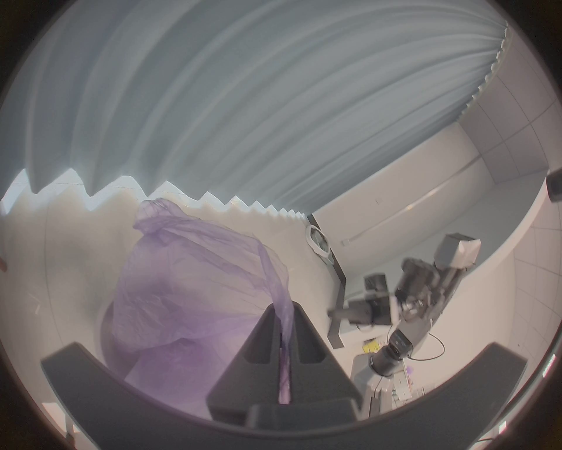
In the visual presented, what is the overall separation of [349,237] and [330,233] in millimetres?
254

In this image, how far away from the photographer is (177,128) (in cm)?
29.0

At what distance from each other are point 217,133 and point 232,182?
256 mm

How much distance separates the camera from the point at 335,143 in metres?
0.728

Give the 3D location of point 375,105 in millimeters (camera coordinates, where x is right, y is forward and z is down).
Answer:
(461, 539, -586)

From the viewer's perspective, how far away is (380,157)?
1.151 meters

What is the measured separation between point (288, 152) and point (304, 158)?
0.184 meters

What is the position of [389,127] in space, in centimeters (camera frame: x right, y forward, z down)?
(69.2, 72.8, -62.4)

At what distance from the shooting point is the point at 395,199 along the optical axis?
1.520 m

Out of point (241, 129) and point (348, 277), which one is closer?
point (241, 129)

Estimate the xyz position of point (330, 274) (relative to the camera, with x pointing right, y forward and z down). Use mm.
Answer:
(597, 1719, 599)

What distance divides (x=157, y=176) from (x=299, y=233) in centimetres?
133.0

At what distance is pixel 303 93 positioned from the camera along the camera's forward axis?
1.187 ft

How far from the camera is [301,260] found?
127.7 centimetres

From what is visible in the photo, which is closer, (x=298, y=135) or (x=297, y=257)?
(x=298, y=135)

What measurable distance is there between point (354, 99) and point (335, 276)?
1858 mm

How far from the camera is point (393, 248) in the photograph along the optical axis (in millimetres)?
1585

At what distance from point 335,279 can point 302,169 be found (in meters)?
1.474

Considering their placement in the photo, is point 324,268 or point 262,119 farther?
point 324,268

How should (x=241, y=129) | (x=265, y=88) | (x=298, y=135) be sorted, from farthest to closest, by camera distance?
(x=298, y=135) > (x=241, y=129) > (x=265, y=88)

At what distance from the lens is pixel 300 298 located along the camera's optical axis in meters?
0.963

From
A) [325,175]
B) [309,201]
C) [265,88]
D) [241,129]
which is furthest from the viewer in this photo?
[309,201]

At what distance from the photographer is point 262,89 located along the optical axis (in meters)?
0.338
